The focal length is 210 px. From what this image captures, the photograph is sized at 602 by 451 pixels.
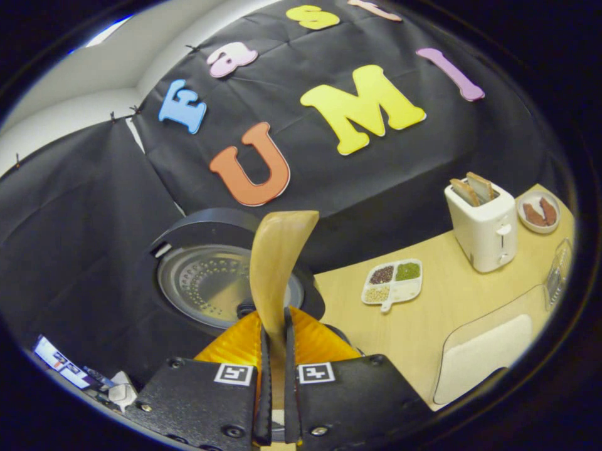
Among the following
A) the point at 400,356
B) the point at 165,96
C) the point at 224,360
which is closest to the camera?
the point at 224,360

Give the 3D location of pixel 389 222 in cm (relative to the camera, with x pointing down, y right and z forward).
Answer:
(-1.3, 32.5, 69.2)

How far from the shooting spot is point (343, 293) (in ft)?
1.94

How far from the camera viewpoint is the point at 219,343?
8.2 centimetres

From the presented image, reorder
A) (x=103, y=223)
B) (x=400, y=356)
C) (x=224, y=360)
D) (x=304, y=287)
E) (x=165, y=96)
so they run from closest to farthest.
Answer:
(x=224, y=360)
(x=304, y=287)
(x=400, y=356)
(x=103, y=223)
(x=165, y=96)

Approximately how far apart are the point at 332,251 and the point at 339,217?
6.17 inches

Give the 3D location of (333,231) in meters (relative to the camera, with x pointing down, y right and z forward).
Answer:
(0.025, 0.121, 0.748)

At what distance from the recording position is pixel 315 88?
1.868ft

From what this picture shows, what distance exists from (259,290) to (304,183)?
25.61 inches

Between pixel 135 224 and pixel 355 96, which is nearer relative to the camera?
pixel 355 96

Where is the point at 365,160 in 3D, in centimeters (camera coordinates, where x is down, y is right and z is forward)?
(-25.0, 22.8, 63.7)

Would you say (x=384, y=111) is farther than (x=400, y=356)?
Yes

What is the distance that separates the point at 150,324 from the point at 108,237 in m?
0.44

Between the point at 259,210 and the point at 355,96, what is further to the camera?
the point at 259,210

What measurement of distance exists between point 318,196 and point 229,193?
1.193ft

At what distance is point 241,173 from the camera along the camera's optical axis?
746 millimetres

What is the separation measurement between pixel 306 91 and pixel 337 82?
123mm

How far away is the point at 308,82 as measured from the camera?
0.56m

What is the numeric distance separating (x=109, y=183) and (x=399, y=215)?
123.5cm

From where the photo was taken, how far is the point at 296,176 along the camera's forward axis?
711mm

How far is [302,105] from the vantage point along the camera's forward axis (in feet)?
1.99

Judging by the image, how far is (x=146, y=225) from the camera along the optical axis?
685mm

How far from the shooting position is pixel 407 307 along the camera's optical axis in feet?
1.32
